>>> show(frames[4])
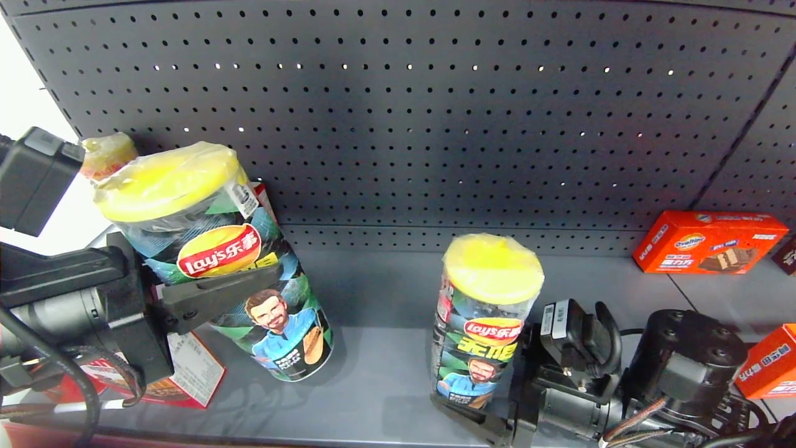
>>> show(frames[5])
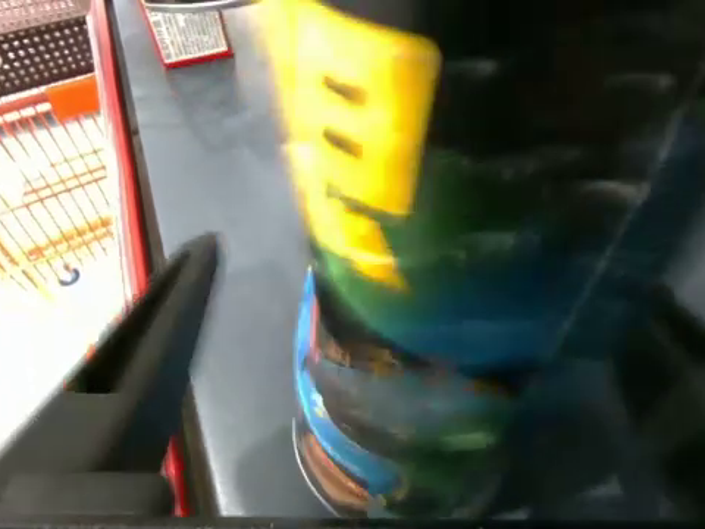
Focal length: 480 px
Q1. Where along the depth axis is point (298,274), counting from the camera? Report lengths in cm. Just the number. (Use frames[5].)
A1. 21.4

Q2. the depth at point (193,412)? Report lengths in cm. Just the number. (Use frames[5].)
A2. 17.1

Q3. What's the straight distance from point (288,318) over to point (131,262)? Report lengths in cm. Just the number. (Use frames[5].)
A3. 8.3

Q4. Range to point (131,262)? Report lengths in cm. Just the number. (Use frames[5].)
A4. 22.3

